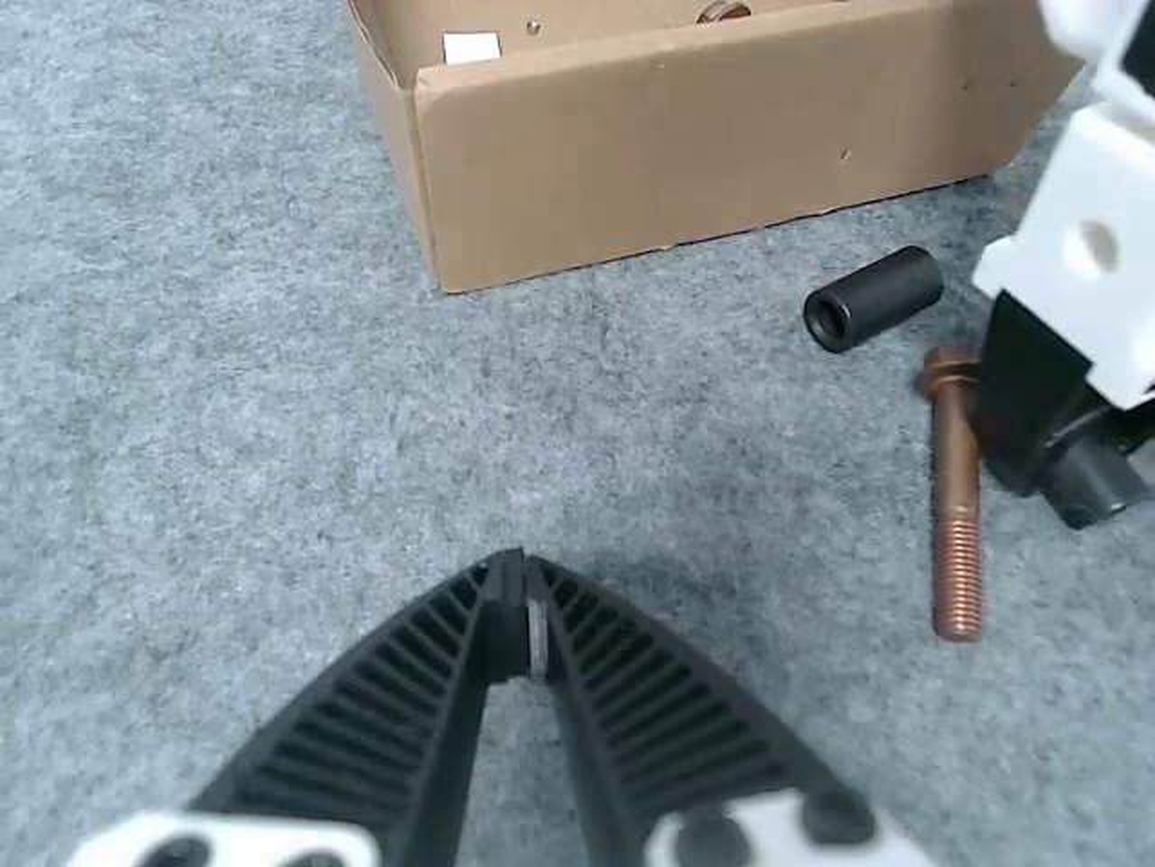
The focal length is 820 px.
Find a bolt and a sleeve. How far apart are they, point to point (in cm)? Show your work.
Bolt: at (953, 495), depth ≈ 19.0 cm
Sleeve: at (872, 300), depth ≈ 21.0 cm
Offset across the image ≈ 5.0 cm
Depth offset = 21.0 - 19.0 = 2.0 cm
Distance = √(offset across the image² + depth offset²) = √(5.0² + 2.0²) = 5.4 cm
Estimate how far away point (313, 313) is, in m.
0.216
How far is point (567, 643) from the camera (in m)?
0.108
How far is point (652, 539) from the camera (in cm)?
19.1
